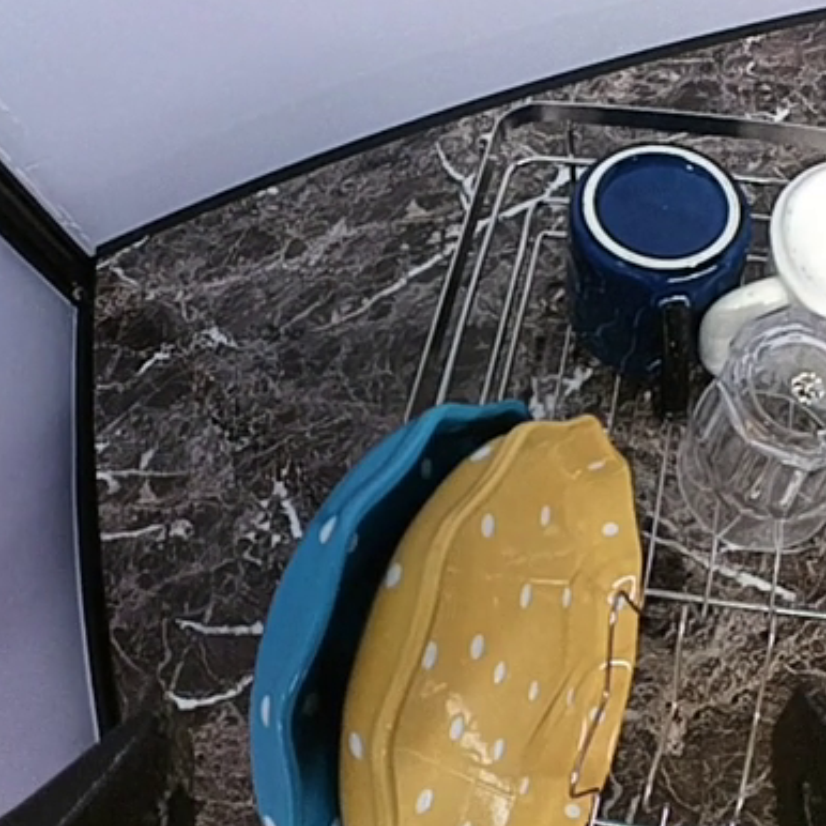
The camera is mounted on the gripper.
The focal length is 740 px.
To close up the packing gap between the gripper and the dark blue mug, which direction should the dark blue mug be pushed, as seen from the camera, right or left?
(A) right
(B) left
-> B
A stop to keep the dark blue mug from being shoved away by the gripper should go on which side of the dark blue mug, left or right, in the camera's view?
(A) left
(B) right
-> B
